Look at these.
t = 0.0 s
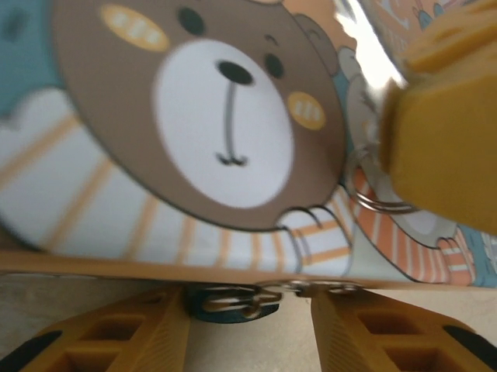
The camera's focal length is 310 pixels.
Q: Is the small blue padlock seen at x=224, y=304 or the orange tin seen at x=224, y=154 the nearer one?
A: the orange tin
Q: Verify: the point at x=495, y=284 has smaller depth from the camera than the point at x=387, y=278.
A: no
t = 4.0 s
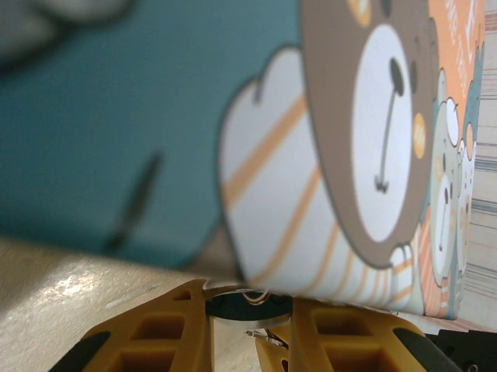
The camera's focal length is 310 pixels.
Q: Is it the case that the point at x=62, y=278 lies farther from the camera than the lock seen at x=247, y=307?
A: yes
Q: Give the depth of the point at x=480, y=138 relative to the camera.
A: about 511 mm
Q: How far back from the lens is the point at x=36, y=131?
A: about 32 mm
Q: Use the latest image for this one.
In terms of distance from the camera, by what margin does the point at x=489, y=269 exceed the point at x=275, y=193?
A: about 471 mm
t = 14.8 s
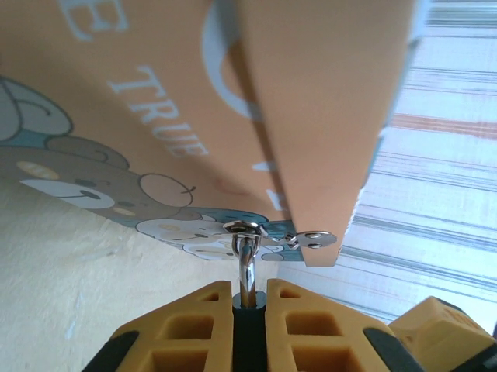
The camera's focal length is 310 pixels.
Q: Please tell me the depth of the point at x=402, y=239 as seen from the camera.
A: about 628 mm
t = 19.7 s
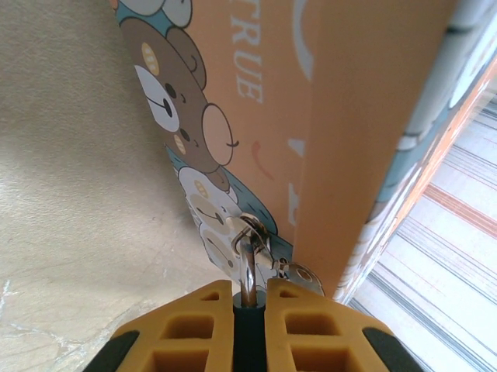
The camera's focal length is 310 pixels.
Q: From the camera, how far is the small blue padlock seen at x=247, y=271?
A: about 81 mm
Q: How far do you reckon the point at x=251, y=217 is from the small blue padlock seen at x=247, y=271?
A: about 16 mm
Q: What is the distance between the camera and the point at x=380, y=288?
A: about 637 mm
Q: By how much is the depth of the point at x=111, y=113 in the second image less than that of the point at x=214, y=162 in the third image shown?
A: 39 mm
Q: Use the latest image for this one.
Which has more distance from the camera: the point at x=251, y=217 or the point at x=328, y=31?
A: the point at x=251, y=217
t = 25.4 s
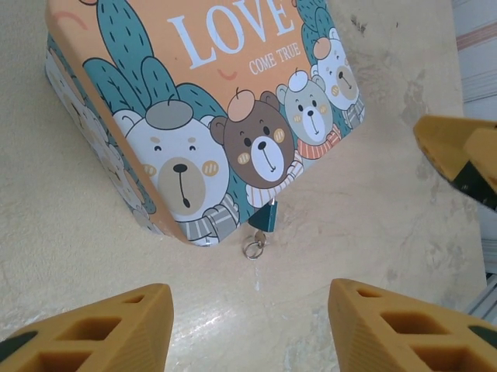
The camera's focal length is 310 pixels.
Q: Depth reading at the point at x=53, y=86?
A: about 171 mm
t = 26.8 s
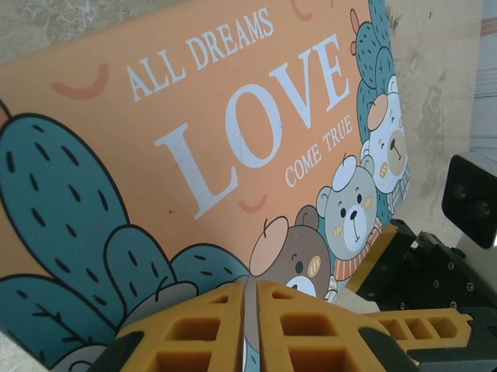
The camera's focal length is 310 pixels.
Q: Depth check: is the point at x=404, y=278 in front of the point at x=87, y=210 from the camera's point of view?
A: no
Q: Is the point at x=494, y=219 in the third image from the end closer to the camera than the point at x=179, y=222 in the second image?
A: no
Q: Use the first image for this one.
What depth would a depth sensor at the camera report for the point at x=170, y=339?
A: about 74 mm
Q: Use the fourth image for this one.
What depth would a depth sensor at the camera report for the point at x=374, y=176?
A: about 50 mm
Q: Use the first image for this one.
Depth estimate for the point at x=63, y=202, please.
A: about 32 mm
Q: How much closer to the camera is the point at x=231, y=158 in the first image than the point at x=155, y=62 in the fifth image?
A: 92 mm
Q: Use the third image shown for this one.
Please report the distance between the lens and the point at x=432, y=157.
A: about 628 mm
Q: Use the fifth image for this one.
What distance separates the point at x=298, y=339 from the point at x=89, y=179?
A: about 224 mm
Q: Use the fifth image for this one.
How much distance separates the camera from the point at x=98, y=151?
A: about 176 mm
